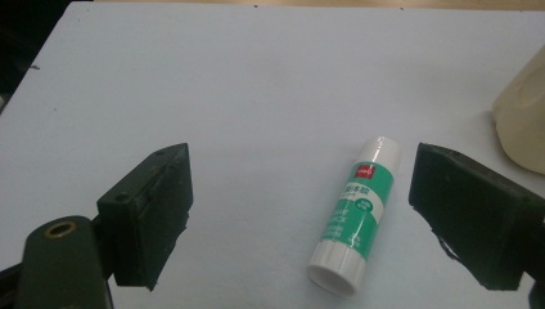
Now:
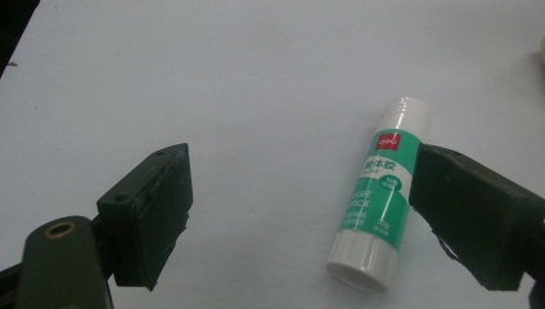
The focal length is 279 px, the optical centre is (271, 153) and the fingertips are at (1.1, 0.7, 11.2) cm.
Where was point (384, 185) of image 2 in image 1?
[359, 206]
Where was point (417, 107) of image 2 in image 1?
[390, 146]
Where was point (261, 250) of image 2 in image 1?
[251, 253]
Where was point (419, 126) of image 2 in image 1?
[391, 162]
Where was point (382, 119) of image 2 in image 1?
[361, 153]
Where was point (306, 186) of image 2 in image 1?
[294, 202]
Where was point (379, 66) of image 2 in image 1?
[363, 108]
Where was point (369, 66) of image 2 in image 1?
[354, 107]
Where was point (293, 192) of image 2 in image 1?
[282, 206]
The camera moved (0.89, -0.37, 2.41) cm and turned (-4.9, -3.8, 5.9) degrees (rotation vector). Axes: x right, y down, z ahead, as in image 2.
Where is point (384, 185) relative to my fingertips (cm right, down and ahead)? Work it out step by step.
Same point in image 1: (359, 206)
Lens distortion: small
Without the rotation = (359, 206) rotated by (4.9, 3.8, -5.9) degrees = (383, 172)
Parallax in y = 172 - 185 = -13 px
Pixels from centre = 172 - 153 = 19 px
Depth = (focal length * move down - pixels from centre * move ahead) / parallax = (279 * (-0.37) - 19 * 2.41) / (-13) = (-103.23 - 45.79) / (-13) = -149.02 / (-13) = 11.5 cm
Right of the camera = (x - centre x) * depth / focal length = (384 - 271) * 11.5 / 279 = 4.7 cm
Down from the camera = (y - centre y) * depth / focal length = (185 - 153) * 11.5 / 279 = 1.3 cm
From the fingertips = (right, down, depth) - fingertips = (4.7, 1.3, 11.5) - (1.1, 0.7, 11.2) = (3.6, 0.6, 0.3) cm
Would the fingertips close on that exact spot? maybe
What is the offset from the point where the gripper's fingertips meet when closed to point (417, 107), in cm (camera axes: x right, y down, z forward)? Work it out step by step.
Same point in image 1: (390, 146)
Lens distortion: small
Without the rotation = (390, 146) rotated by (4.9, 3.8, -5.9) degrees = (411, 108)
Parallax in x = 411 - 417 = -6 px, too small to triangulate
Depth ~ 14.3 cm
Right of the camera = (x - centre x) * depth / focal length = (417 - 271) * 14.3 / 279 = 7.5 cm
Down from the camera = (y - centre y) * depth / focal length = (107 - 153) * 14.3 / 279 = -2.4 cm
From the fingertips = (right, down, depth) - fingertips = (7.5, -2.4, 14.3) - (1.1, 0.7, 11.2) = (6.4, -3.1, 3.1) cm
Would the fingertips close on that exact spot? no
